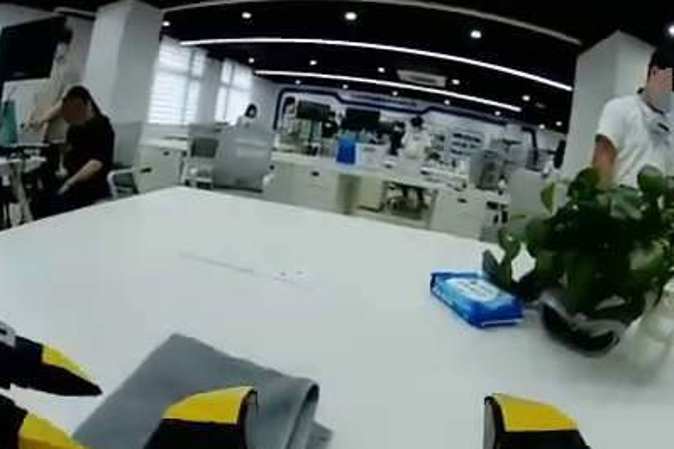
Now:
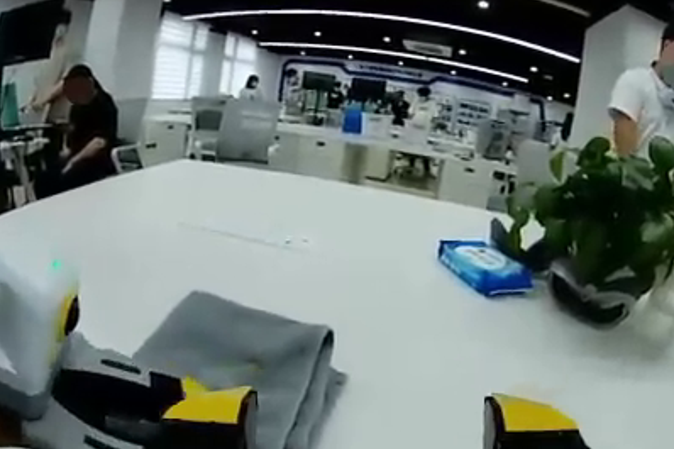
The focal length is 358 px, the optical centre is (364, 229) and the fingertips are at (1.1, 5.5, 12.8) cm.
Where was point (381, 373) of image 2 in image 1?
[371, 413]
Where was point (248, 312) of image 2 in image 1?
[229, 361]
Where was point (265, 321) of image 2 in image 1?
[246, 371]
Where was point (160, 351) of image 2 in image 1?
[136, 397]
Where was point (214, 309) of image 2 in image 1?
[193, 355]
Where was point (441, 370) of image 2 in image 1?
[431, 402]
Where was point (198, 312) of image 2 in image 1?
[177, 358]
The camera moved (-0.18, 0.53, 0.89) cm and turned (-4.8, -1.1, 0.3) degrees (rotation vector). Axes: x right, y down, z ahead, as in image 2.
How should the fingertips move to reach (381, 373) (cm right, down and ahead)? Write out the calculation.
Same point in image 1: (371, 413)
Lens distortion: too large to triangulate
Estimated depth: about 34.6 cm
Right of the camera: about 1.8 cm
Down from the camera: about 14.8 cm
Offset = (right, down, depth) - fingertips = (1.8, 14.8, 34.6) - (1.1, 5.5, 12.8) = (0.7, 9.3, 21.8) cm
Between the fingers? no
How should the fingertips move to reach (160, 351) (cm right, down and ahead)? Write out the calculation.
Same point in image 1: (136, 397)
Lens distortion: too large to triangulate
Estimated depth: about 27.9 cm
Right of the camera: about -18.9 cm
Down from the camera: about 11.3 cm
Offset = (right, down, depth) - fingertips = (-18.9, 11.3, 27.9) - (1.1, 5.5, 12.8) = (-20.0, 5.8, 15.1) cm
Between the fingers? no
